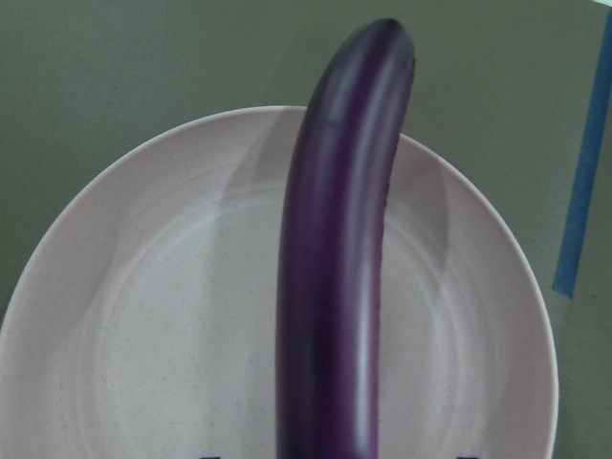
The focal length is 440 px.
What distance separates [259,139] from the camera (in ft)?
0.75

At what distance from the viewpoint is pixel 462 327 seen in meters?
0.21

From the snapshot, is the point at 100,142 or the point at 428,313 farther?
the point at 100,142

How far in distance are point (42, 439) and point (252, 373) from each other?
9.4 centimetres

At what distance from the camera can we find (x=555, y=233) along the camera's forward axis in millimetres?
242

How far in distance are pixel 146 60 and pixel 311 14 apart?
0.11 meters

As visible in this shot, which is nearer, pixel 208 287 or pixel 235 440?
pixel 235 440

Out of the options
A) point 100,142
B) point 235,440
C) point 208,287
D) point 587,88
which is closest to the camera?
point 235,440

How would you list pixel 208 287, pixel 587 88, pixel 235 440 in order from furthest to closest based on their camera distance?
pixel 587 88 > pixel 208 287 > pixel 235 440

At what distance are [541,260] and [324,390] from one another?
0.470 feet

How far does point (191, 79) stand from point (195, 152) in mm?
74

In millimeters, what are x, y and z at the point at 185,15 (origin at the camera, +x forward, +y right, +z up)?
(289, -79, 141)

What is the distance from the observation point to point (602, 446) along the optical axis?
20.6cm

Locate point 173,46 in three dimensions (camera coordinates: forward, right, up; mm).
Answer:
(280, -84, 117)

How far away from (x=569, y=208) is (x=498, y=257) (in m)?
0.07

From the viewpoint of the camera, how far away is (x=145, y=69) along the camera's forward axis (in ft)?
0.90

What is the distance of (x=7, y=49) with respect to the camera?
0.909 ft

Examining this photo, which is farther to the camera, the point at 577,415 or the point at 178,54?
the point at 178,54

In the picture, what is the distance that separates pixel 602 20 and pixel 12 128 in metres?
0.38

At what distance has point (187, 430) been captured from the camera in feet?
0.65

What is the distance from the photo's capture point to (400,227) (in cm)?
22.4

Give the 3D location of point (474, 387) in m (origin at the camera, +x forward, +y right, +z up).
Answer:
(0.204, 0.077, -0.071)

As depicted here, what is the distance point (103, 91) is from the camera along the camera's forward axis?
0.878 ft
